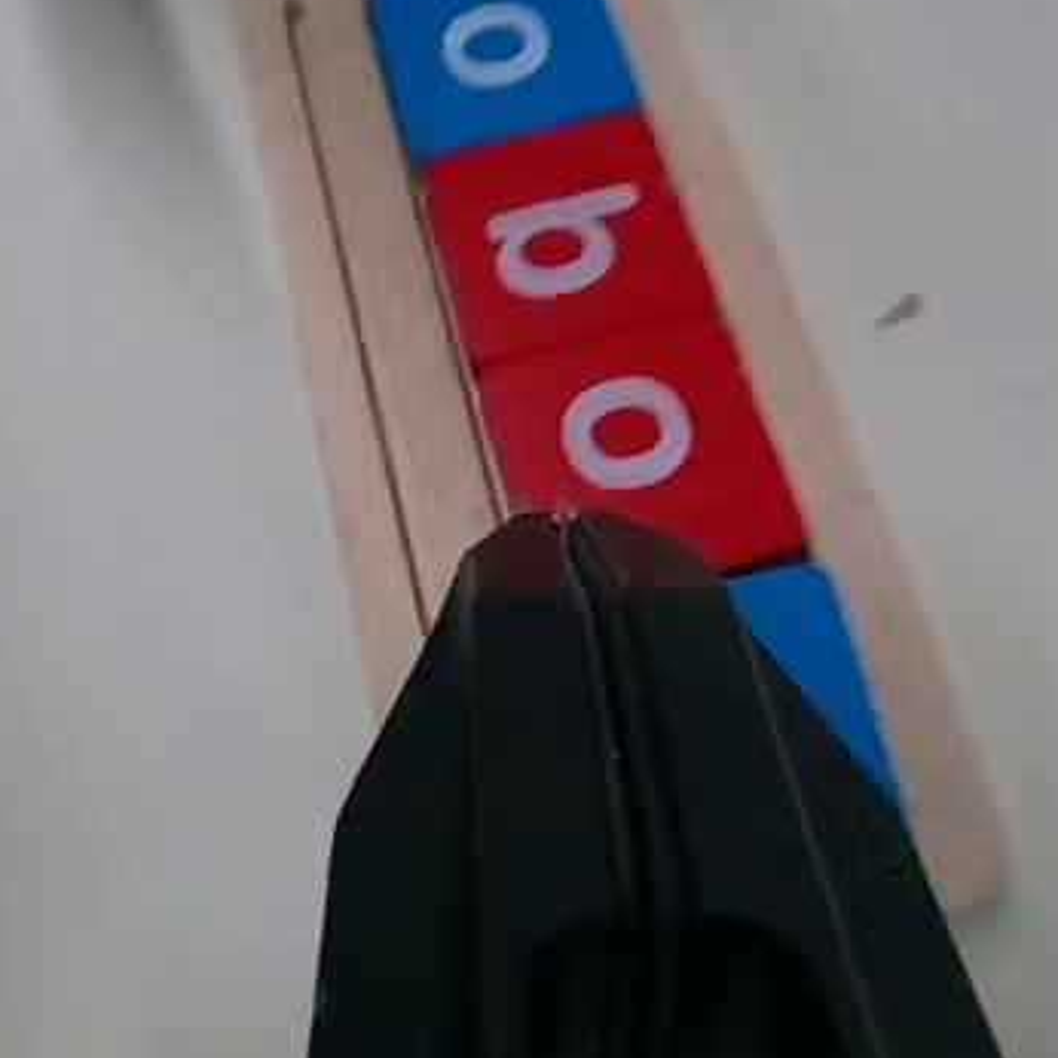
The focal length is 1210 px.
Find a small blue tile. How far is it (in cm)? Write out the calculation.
Pixel: (496, 44)
Edges: (385, 76), (610, 16)
Apparent size = sqrt((610 - 385)**2 + (76 - 16)**2) = 233 px
Real size ~ 3.1 cm
Distance = focal length * real size / apparent size = 1210 * 3.1 / 233 = 16.1 cm
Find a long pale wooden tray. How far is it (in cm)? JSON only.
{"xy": [414, 487], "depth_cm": 14.5}
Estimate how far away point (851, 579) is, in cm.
13.6
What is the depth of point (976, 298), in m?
0.166
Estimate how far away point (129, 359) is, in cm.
17.6
